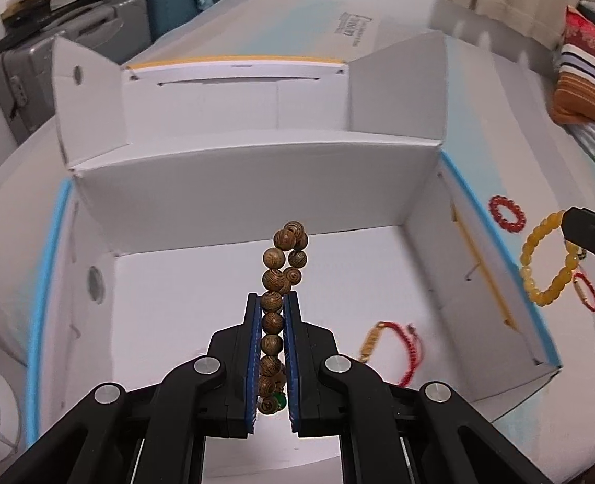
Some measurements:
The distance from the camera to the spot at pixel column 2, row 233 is 28.0 cm.
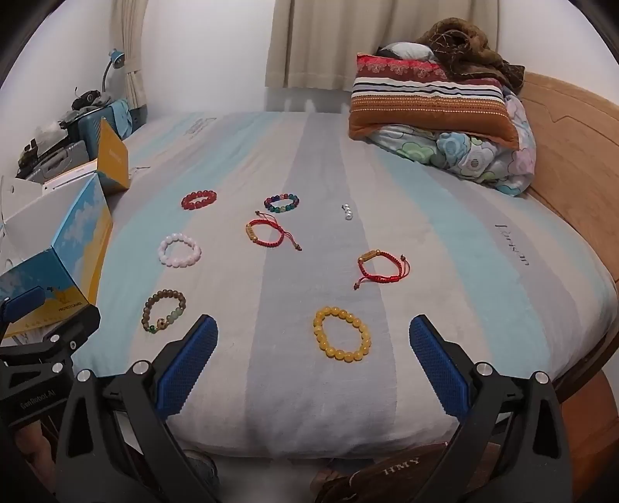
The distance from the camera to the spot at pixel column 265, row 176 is 54.3 cm.
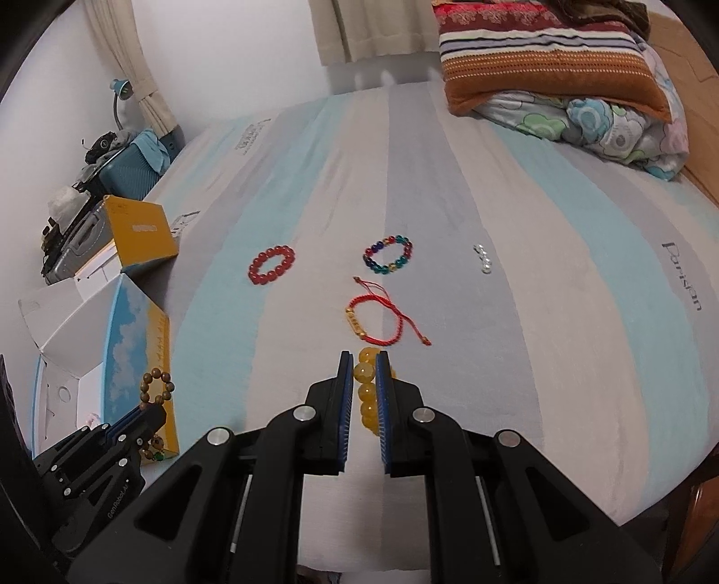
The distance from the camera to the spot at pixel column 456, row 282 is 31.1 cm.
